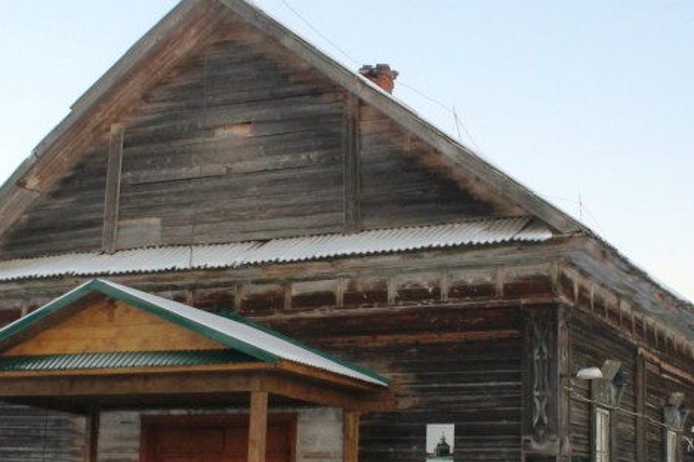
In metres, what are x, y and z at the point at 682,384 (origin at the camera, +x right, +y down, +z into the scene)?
(5.11, 2.33, 18.48)

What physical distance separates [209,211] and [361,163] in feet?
7.17

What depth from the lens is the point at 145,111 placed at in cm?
1613

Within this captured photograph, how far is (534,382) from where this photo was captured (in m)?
12.6

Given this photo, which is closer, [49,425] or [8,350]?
[8,350]

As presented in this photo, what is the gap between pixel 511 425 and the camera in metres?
12.8

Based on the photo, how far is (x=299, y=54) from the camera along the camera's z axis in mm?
14880

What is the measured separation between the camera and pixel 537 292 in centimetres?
1289

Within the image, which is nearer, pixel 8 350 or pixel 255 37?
pixel 8 350

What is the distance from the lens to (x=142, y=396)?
1327 cm

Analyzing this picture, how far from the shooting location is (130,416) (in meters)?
14.7

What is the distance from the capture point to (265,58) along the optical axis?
50.4 feet

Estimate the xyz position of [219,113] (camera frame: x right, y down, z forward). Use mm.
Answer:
(-1589, -1466, 15563)

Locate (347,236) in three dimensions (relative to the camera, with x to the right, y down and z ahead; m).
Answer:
(0.00, 0.06, 14.11)

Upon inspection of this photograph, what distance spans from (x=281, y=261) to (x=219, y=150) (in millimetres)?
2429

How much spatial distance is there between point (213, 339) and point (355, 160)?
12.4 feet

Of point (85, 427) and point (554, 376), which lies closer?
point (554, 376)

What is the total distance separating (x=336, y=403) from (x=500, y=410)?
1737 millimetres

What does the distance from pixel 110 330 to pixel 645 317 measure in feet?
24.9

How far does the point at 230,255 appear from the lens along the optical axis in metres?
14.5

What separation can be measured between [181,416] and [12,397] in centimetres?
208
